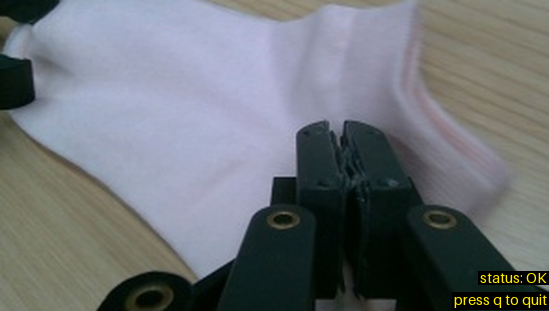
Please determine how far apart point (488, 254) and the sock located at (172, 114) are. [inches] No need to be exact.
around 4 inches
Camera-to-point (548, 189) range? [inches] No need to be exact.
around 4 inches
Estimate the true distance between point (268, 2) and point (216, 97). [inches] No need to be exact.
around 2 inches
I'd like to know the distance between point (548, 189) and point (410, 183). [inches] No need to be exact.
around 2 inches
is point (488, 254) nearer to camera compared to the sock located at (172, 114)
yes
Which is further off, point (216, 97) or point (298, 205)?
point (216, 97)
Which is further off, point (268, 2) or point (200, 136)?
point (268, 2)
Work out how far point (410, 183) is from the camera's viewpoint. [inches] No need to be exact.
around 3 inches
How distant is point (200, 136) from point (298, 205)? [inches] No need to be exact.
around 2 inches
